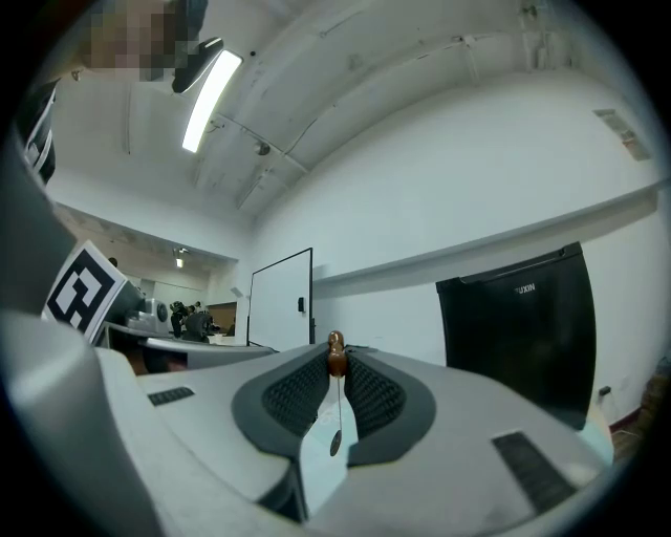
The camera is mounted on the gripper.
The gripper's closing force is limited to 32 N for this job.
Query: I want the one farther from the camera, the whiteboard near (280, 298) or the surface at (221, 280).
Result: The surface at (221, 280)
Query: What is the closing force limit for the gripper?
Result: 32 N
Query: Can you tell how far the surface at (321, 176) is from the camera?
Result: 1.74m
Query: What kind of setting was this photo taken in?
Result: An indoor room with white walls
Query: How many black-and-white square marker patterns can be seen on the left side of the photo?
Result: One
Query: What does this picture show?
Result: A wide-angle view from a gripper holding an object with a brown, rounded end between its dark textured jaws, in a white-walled room with a whiteboard and a glossy black appliance or cabinet.
